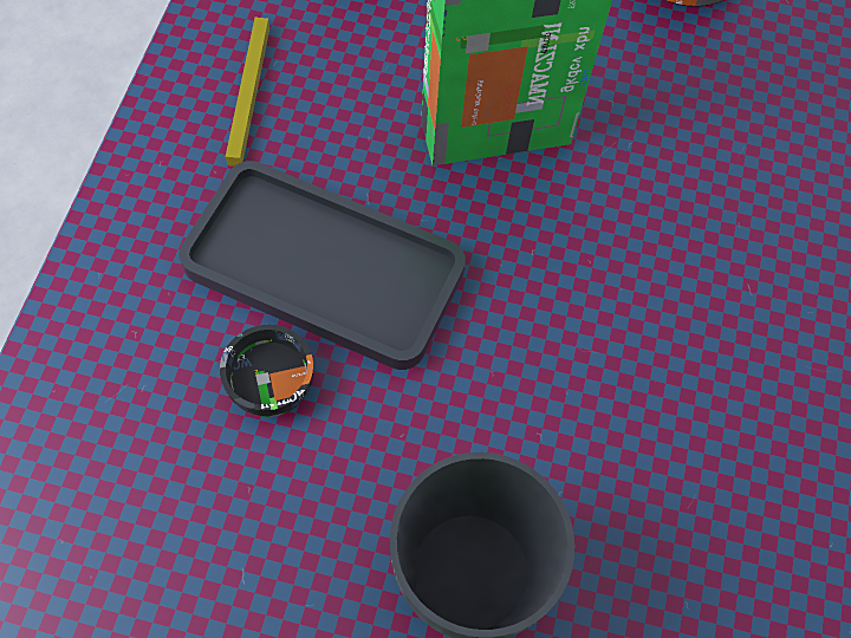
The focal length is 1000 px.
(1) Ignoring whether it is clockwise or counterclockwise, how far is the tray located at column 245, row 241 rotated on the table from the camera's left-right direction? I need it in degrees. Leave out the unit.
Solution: 24
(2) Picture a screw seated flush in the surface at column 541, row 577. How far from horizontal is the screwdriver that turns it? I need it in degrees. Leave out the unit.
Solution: 10
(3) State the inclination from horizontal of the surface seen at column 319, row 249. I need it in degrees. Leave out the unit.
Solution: 0
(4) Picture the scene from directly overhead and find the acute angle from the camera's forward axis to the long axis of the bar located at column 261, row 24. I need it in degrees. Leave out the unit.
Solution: 1
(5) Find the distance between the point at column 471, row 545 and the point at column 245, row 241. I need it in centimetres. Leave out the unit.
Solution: 23
